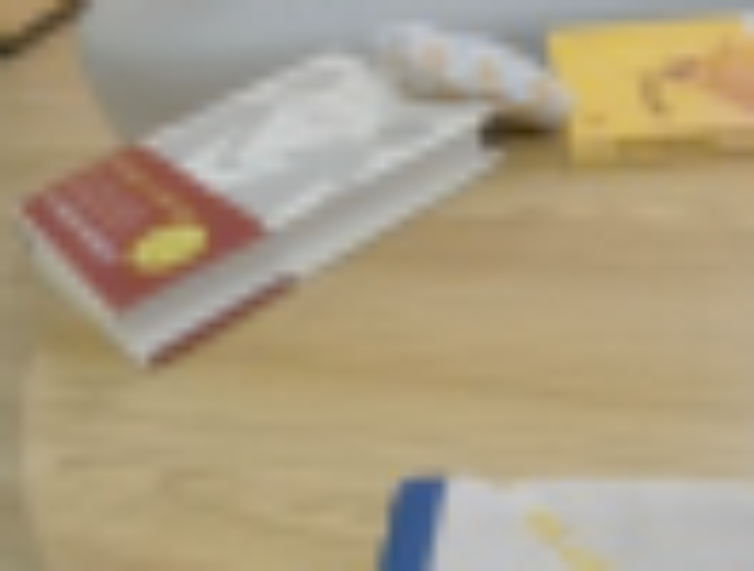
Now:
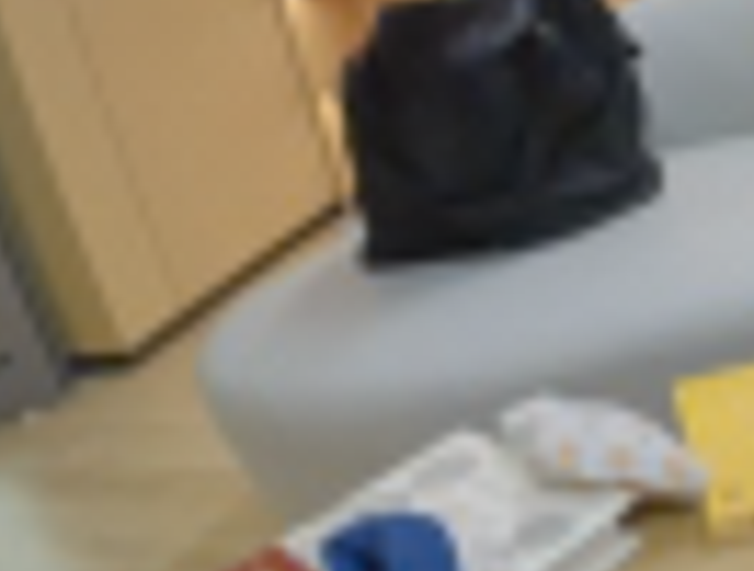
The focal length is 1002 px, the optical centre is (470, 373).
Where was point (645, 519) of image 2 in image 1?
[507, 138]
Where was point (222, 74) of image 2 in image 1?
out of view
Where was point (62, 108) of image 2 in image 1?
out of view
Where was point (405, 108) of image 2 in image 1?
out of view
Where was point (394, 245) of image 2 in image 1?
out of view
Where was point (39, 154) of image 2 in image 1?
out of view
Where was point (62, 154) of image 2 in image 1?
out of view
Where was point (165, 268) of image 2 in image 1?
out of view
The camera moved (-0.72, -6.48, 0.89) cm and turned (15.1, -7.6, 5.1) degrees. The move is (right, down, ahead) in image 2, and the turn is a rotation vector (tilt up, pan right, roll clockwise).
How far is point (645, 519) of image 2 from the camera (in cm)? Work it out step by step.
In image 1: (507, 138)
Lens distortion: small
With the camera's turn undone = (507, 138) rotated by (-15.1, 7.6, -5.1) degrees = (630, 397)
Parallax in y = 397 - 519 = -122 px
Pixels from centre = 397 - 373 = 24 px
Depth = (focal length * move down - pixels from centre * move ahead) / parallax = (1002 * (-6.48) - 24 * 0.89) / (-122) = (-6492.96 - 21.36) / (-122) = -6514.32 / (-122) = 53.4 cm
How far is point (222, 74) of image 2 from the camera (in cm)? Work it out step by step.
In image 1: out of view, so can't triangulate
Estimated depth ≈ 277.8 cm
